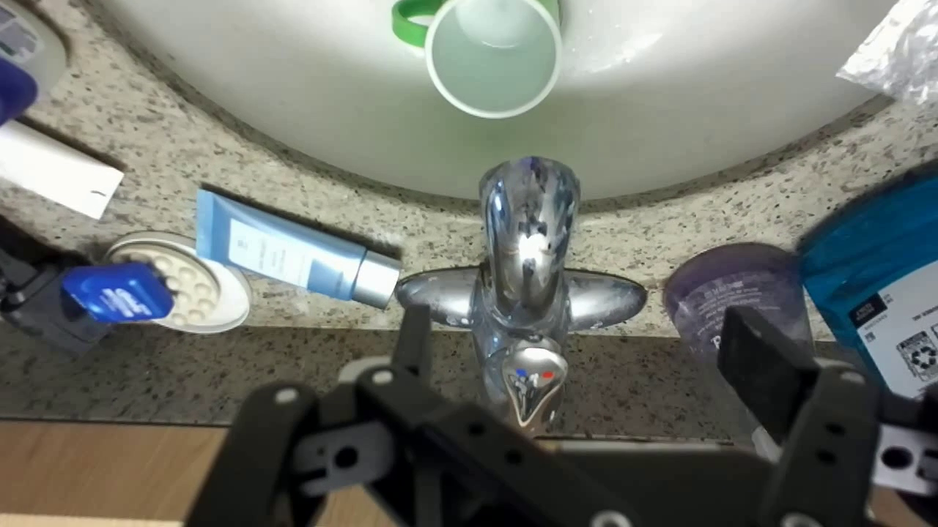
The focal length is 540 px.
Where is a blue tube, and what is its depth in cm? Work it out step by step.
Location: (245, 238)
Endpoints: (196, 221), (393, 291)
Apparent size = √((393 - 196)² + (291 - 221)²) = 209 px
Real size ≈ 11.9 cm
Depth = focal length · real size / apparent size = 540 · 11.9 / 209 = 30.7 cm
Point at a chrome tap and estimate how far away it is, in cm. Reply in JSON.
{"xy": [522, 301], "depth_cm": 24.0}
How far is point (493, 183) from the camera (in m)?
0.223
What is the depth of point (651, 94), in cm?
36.2
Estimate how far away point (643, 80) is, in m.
0.365
